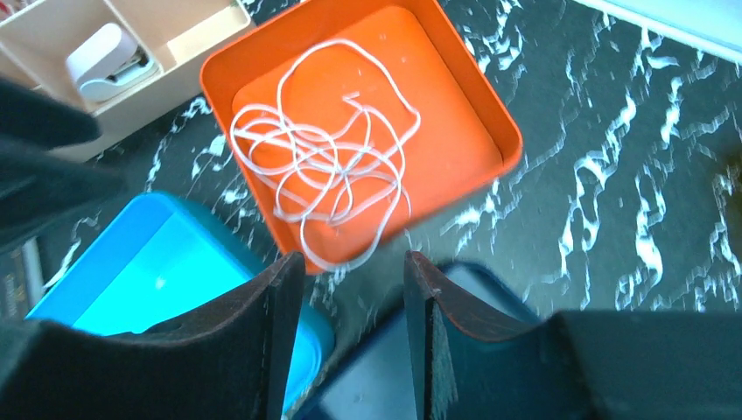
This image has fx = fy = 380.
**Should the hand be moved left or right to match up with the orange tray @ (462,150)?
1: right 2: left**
1

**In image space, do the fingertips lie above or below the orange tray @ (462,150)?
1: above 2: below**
2

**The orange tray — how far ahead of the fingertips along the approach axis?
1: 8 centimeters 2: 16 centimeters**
2

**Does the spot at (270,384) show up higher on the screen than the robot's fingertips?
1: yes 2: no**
2

